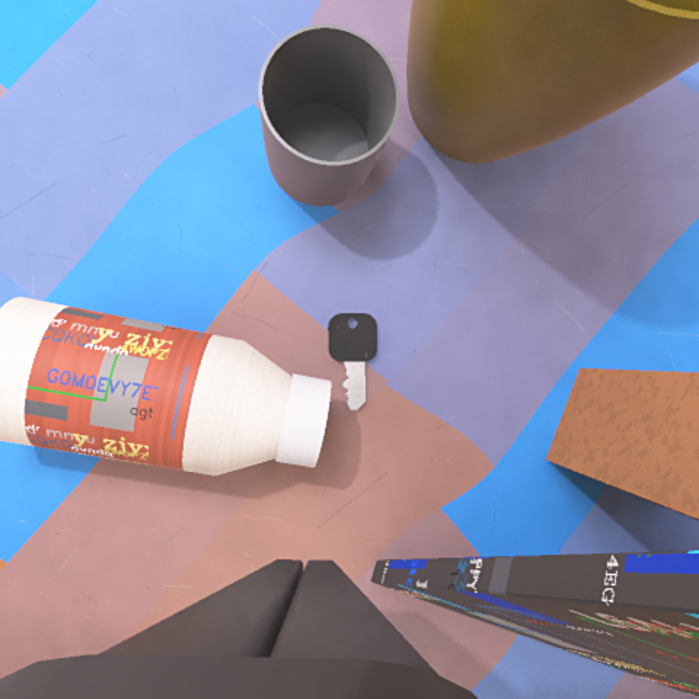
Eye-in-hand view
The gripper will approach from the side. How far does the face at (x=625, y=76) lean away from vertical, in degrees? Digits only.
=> 2
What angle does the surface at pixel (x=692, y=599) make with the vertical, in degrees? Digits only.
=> 0
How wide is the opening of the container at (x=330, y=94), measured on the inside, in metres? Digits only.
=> 0.039
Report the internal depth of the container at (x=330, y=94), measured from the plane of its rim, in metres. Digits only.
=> 0.052
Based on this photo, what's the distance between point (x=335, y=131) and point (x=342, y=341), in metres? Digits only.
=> 0.079
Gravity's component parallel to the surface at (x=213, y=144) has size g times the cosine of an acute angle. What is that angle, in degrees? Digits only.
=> 90
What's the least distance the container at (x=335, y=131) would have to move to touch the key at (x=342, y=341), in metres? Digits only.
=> 0.041
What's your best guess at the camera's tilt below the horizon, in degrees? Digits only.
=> 84
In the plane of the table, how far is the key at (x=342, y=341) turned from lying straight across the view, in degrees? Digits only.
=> 89
